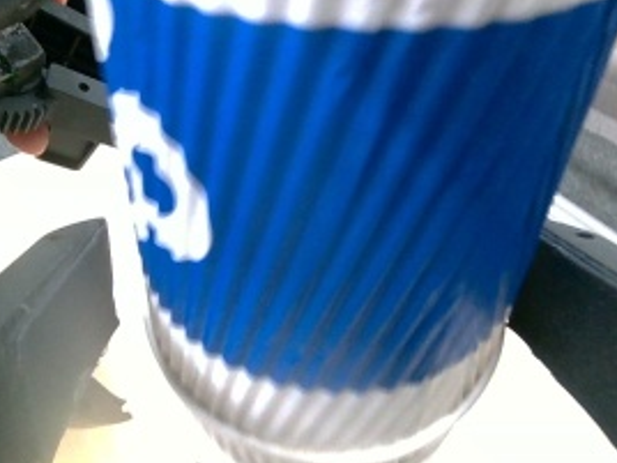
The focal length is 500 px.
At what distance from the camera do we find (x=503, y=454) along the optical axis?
360mm

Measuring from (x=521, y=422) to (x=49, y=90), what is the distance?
0.37 m

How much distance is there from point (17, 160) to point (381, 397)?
1.866 feet

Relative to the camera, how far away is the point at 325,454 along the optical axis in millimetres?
67

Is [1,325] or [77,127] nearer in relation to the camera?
[1,325]

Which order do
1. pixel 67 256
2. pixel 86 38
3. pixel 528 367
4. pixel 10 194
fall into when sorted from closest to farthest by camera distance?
pixel 67 256, pixel 86 38, pixel 528 367, pixel 10 194

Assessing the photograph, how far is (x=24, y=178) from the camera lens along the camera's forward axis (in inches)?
19.72

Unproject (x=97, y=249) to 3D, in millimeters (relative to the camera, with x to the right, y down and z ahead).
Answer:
(-35, 3, 80)

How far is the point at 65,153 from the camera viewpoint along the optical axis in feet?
0.56

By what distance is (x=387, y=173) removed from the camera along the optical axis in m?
0.04

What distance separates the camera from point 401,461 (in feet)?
0.23

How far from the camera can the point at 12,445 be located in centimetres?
6.3

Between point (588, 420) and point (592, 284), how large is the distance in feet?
1.19

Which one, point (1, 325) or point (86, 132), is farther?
point (86, 132)

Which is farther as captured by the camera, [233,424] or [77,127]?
[77,127]

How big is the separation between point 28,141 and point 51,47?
3.2cm

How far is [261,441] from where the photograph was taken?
0.221 ft

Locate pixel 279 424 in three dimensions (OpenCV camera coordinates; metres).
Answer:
(-0.004, 0.025, 0.065)

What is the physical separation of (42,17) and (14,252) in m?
0.37

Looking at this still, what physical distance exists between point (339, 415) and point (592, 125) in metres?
1.78

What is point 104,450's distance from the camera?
13.55 inches

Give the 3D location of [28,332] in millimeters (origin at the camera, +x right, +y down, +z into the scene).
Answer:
(-36, 13, 62)

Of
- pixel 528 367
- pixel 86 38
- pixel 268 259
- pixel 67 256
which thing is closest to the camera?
pixel 268 259
